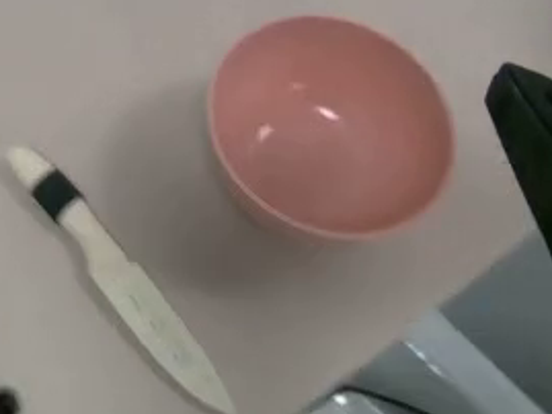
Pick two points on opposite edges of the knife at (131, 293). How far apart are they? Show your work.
Actual size ≈ 20.1 cm
Edge pixels: (22, 147), (221, 413)
Size in the image = √((221 − 22)² + (413 − 147)²) = 332 px
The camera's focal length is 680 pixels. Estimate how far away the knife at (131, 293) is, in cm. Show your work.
Depth = focal length × actual size ÷ size in the image = 680 × 20.1 ÷ 332 = 41.2 cm
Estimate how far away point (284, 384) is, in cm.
38.8
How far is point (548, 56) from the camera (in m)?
0.527
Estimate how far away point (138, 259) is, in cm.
41.5
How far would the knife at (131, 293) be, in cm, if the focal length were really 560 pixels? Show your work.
Depth = focal length × actual size ÷ size in the image = 560 × 20.1 ÷ 332 = 33.9 cm
